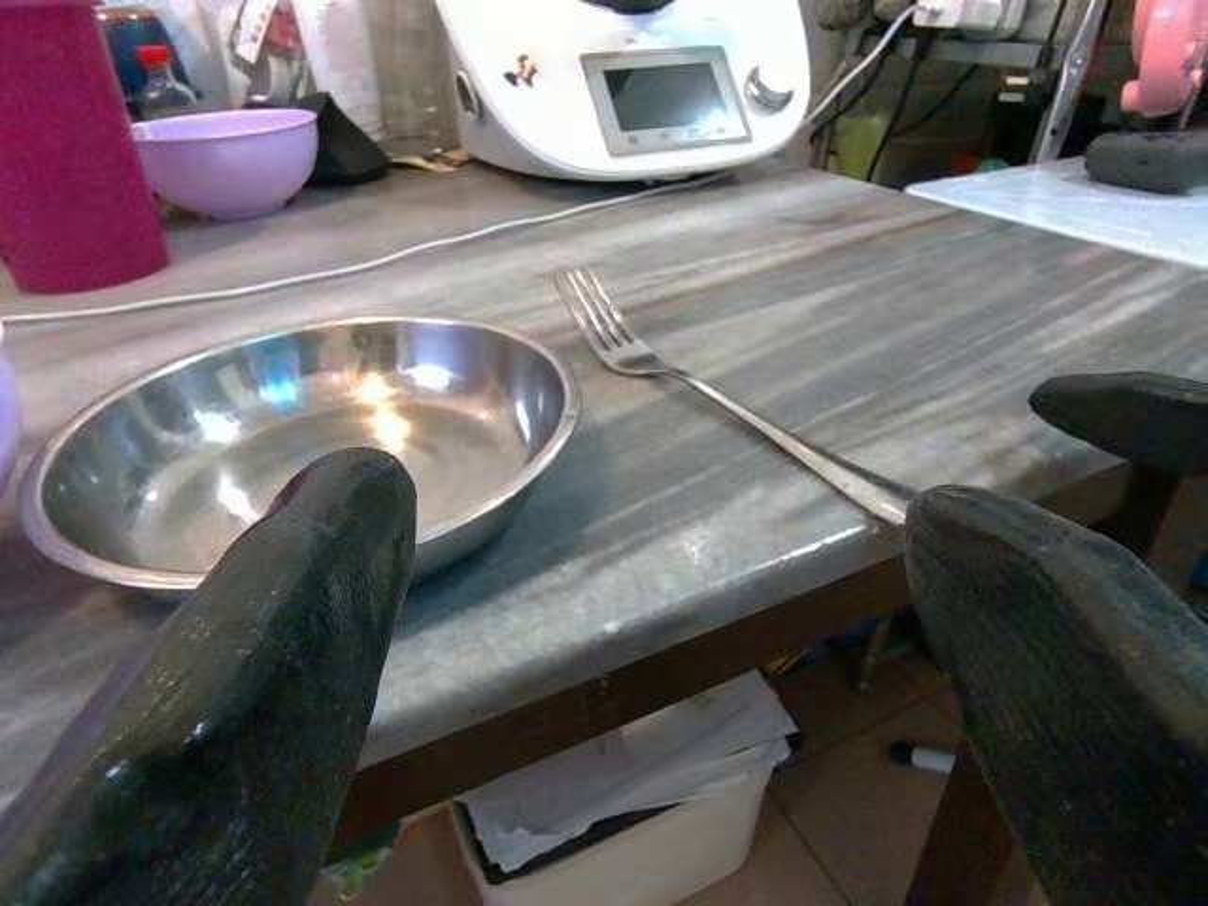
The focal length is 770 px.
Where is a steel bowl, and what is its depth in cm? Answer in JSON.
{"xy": [284, 444], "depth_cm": 27.1}
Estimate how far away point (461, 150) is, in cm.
73.4
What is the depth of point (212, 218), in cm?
56.7
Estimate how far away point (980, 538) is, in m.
0.084
